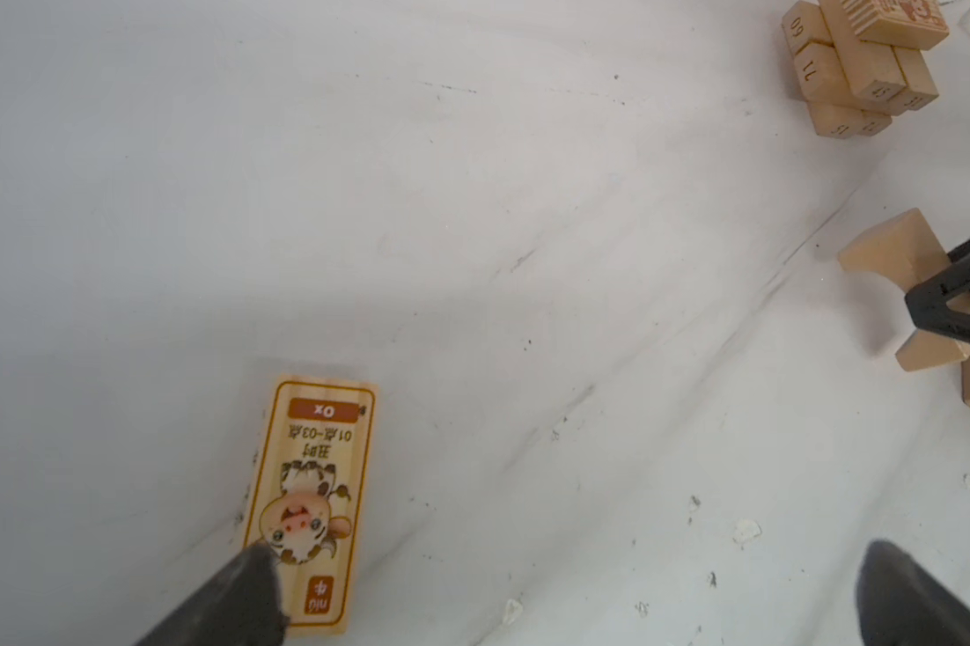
Operator: Determine which of the curved block near (891,260) and the flat printed block near (312,506) is farther from the gripper's fingertips and name it.
Robot: The curved block.
Operator: gripper left or right of the tower near (860,48)?
Robot: Left.
Operator: With the tower near (860,48) as the destination, does the flat printed block near (312,506) travel closer to the camera or farther from the camera?
Robot: Farther.
Operator: gripper needs to back off from the tower near (860,48) — up or down in the frame?
Robot: Down.
